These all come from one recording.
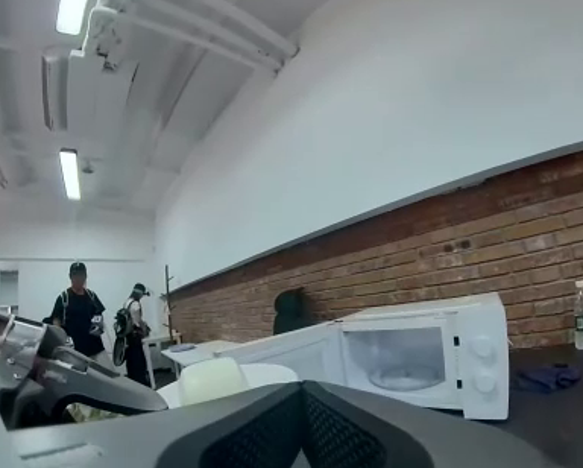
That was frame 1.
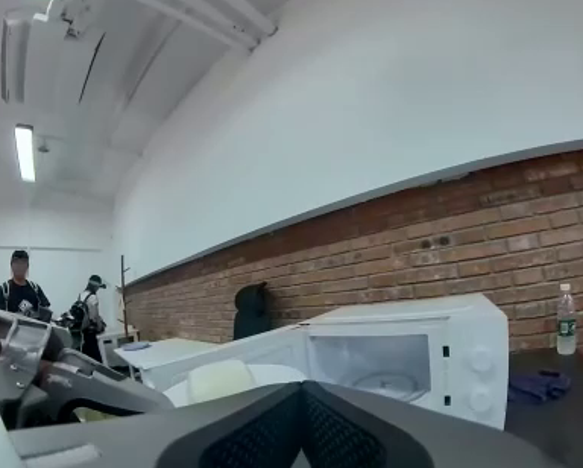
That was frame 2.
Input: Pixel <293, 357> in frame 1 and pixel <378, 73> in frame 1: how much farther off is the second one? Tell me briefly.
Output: Looks like 0.53 metres.
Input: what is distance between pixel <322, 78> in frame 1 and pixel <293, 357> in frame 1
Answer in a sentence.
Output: They're about 1.56 metres apart.
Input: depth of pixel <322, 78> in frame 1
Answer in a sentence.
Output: That's 1.35 metres.
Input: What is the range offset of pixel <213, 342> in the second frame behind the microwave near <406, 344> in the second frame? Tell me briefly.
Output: by 1.06 metres
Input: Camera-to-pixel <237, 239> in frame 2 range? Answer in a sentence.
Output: It's about 1.40 metres away.
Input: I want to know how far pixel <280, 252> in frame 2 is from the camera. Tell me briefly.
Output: Maybe 1.31 metres.
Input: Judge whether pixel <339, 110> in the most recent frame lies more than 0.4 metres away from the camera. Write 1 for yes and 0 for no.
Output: 1
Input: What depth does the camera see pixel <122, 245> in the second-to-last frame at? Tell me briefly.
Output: 4.08 metres.
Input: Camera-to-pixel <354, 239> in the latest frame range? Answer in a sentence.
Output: It's about 1.03 metres away.
